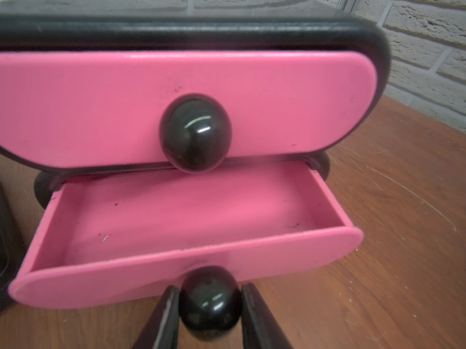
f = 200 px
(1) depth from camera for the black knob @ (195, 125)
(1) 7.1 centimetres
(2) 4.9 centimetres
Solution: (1)
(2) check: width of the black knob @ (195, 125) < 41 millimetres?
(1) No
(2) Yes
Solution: (2)
